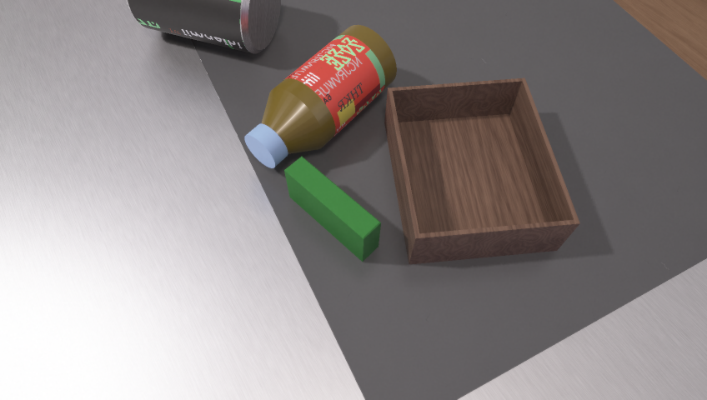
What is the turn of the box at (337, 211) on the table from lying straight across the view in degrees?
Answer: 44 degrees.
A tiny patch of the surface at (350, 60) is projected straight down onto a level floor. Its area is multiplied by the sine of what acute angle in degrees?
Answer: 71 degrees.
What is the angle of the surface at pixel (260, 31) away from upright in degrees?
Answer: 0 degrees.
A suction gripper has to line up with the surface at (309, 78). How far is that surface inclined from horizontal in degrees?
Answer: 2 degrees.
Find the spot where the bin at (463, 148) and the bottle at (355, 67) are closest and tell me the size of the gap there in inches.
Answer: 0.4 in.
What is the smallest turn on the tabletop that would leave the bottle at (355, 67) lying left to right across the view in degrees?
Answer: 50 degrees.
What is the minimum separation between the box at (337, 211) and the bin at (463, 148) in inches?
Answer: 0.7 in.
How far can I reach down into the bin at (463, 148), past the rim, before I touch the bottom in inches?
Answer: 1.5 in.
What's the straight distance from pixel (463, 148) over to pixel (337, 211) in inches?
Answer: 5.0 in.
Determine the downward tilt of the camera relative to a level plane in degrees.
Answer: 59 degrees.
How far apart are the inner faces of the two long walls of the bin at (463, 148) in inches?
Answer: 3.9 in.
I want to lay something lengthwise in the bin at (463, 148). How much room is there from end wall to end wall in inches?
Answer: 4.7 in.
